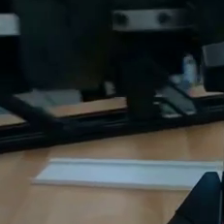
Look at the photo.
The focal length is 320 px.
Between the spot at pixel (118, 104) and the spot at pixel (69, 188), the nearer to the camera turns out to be the spot at pixel (69, 188).
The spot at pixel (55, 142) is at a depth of 0.54 metres.
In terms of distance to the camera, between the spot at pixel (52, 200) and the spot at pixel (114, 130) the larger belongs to the spot at pixel (114, 130).
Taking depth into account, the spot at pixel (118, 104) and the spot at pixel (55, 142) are 0.16 metres apart.
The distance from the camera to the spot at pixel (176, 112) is 0.51 metres.
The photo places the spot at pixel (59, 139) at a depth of 0.54 metres.
